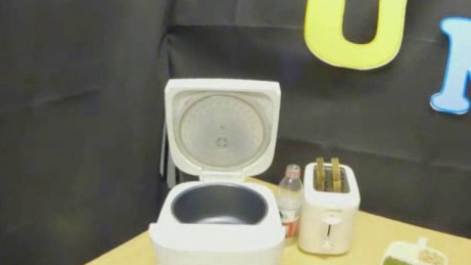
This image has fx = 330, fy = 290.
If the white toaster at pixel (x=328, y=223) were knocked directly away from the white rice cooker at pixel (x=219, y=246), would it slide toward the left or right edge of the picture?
right

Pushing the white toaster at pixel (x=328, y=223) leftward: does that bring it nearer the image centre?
yes

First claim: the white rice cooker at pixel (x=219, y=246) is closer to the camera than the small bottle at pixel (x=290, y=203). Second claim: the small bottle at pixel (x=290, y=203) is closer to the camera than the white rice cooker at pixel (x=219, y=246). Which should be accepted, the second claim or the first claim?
the first claim

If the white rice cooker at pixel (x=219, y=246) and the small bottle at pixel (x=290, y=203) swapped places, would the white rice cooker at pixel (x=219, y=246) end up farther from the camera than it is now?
yes

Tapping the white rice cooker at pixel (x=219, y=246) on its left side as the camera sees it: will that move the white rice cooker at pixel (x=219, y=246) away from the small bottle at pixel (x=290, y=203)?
no

